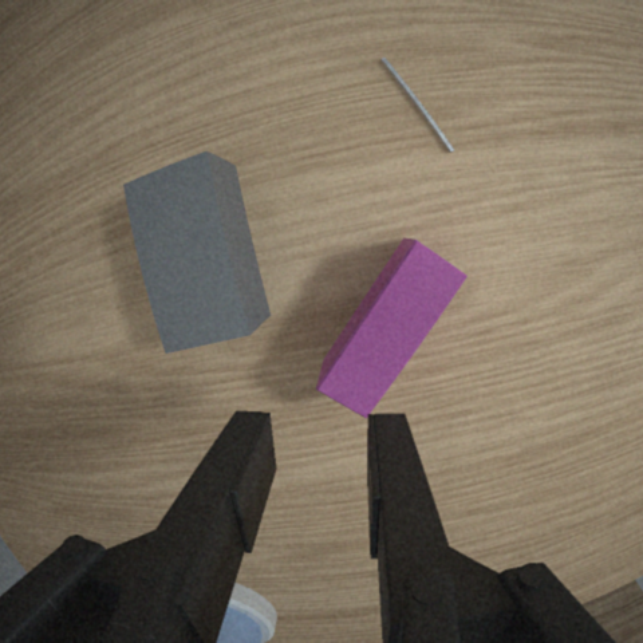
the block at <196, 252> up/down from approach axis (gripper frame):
1.9 in up
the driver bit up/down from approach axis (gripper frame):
4.6 in up
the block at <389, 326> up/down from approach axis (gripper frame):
0.7 in up
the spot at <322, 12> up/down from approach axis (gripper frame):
6.9 in up
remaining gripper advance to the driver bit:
3.6 in
